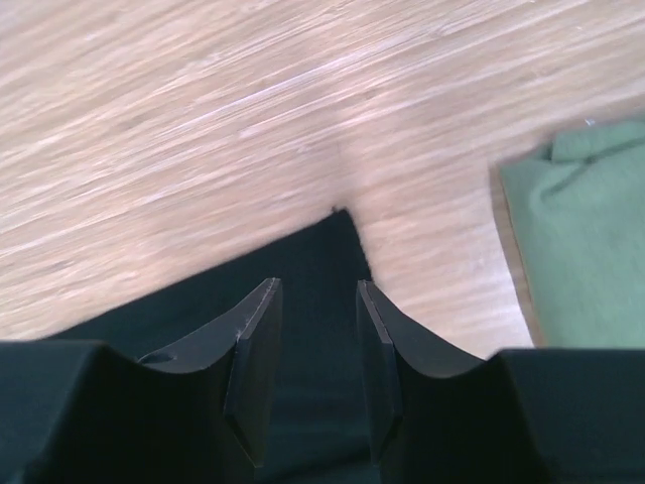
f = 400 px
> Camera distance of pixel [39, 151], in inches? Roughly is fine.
11 inches
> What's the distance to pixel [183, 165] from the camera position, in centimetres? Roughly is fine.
25 centimetres
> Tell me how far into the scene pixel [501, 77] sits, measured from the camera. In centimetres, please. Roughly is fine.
20 centimetres
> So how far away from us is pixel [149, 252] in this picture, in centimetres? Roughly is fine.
26 centimetres
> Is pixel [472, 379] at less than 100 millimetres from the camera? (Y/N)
Y
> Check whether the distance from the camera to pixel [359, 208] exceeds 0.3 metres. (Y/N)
N
